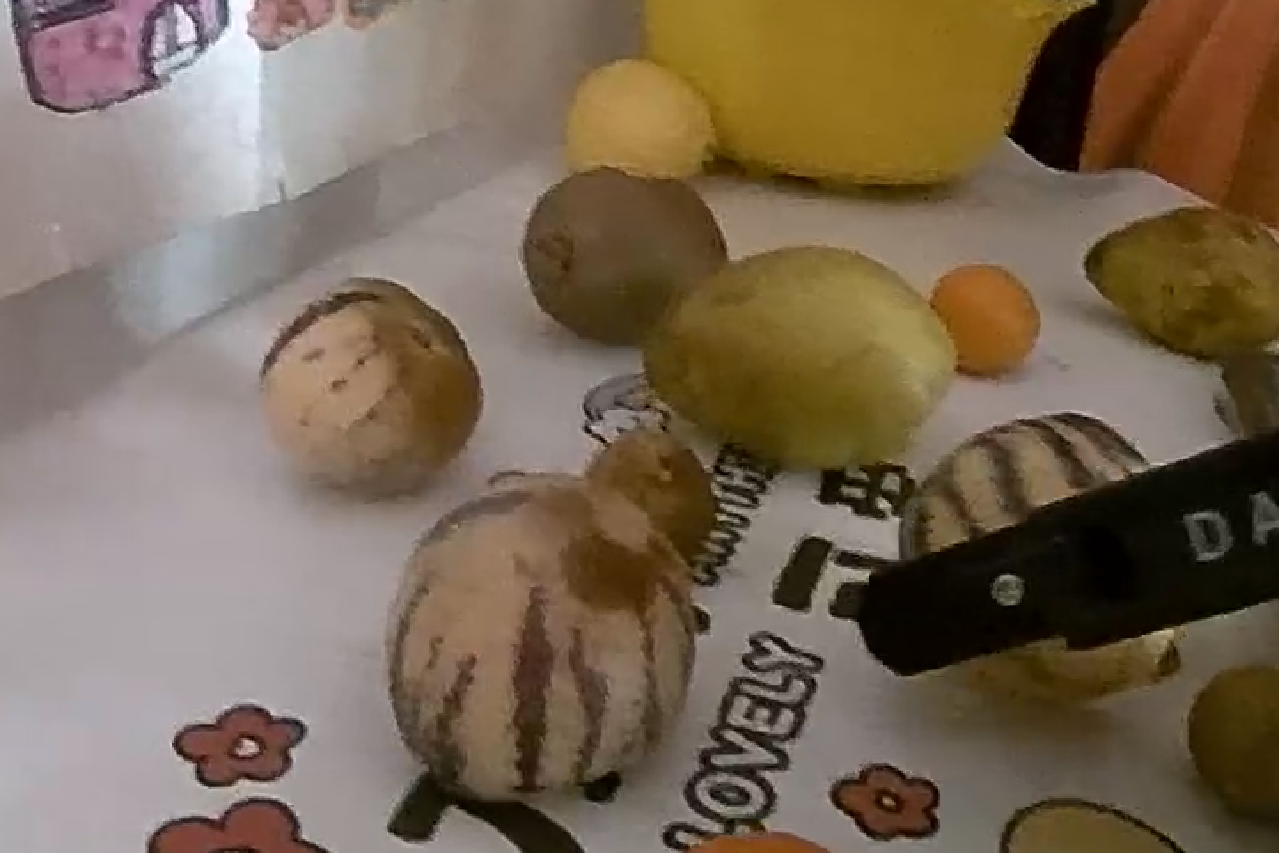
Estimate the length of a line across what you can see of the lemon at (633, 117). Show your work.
True size ≈ 5.8 cm
Edge pixels: (567, 110), (712, 126)
Size in the image = √((712 − 567)² + (126 − 110)²) = 146 px
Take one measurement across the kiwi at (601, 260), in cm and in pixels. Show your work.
True size ≈ 5.5 cm
Edge pixels: (545, 313), (684, 183)
Size in the image = √((684 − 545)² + (313 − 183)²) = 190 px
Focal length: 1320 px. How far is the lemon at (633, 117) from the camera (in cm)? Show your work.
Distance from the camera = focal length × true size / size in the image = 1320 × 5.8 / 146 = 52.4 cm
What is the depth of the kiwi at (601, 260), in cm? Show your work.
Distance from the camera = focal length × true size / size in the image = 1320 × 5.5 / 190 = 38.2 cm
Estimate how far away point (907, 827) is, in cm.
21.4
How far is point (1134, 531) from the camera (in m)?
0.16
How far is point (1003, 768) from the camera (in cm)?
22.9
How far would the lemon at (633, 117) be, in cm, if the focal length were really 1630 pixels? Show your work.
Distance from the camera = focal length × true size / size in the image = 1630 × 5.8 / 146 = 64.8 cm
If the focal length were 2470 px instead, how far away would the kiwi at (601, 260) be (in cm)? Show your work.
Distance from the camera = focal length × true size / size in the image = 2470 × 5.5 / 190 = 71.5 cm
